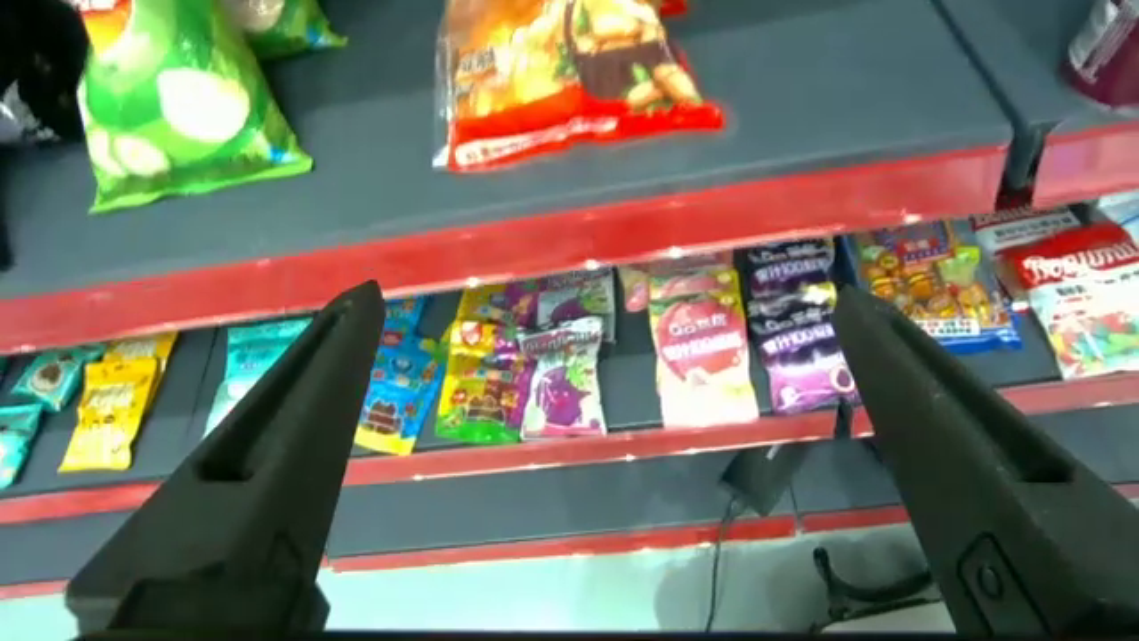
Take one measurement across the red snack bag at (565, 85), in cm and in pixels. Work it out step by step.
True span ≈ 16.1 cm
Edges: (440, 85), (694, 85)
Span in the image = 694 - 440 = 254 px
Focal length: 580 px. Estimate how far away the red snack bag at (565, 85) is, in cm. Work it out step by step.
Depth = focal length × true span / span in the image = 580 × 16.1 / 254 = 36.8 cm
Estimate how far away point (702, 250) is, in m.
0.363
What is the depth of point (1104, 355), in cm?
65.0
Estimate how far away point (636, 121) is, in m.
0.361
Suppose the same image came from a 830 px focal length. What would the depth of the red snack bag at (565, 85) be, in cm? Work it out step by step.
Depth = focal length × true span / span in the image = 830 × 16.1 / 254 = 52.6 cm
